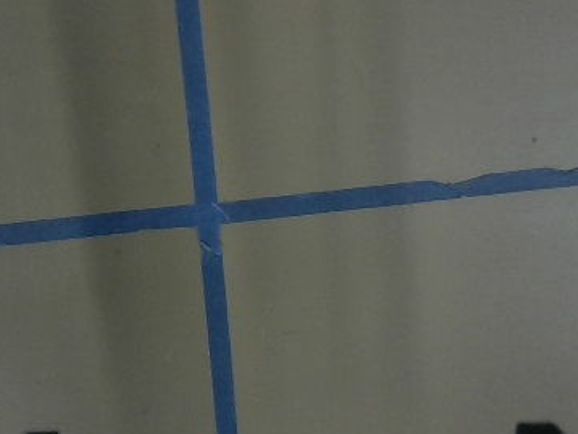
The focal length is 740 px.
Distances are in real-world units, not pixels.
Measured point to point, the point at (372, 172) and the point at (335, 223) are 2.8 centimetres apart.
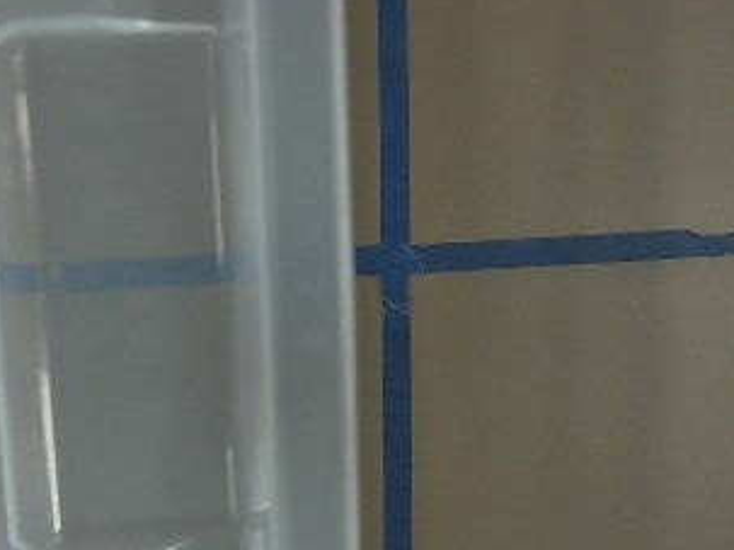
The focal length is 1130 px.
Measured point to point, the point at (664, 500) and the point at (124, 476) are 19.1 centimetres apart.
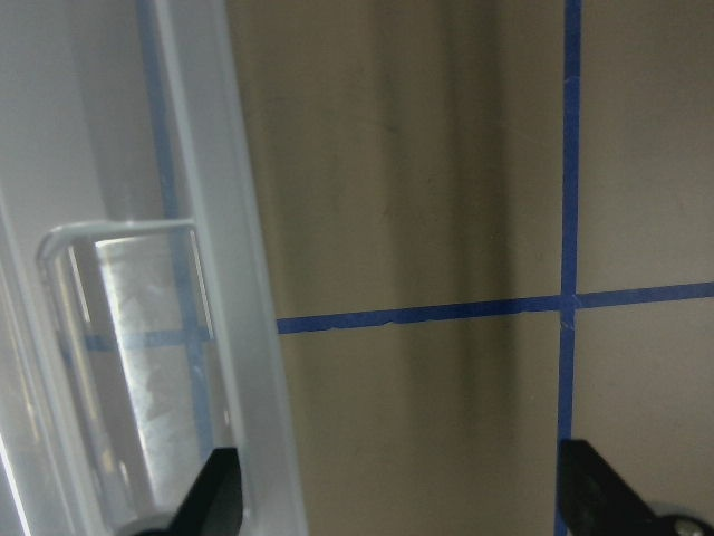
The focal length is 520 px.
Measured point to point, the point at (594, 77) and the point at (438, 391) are 21.4 centimetres apart.
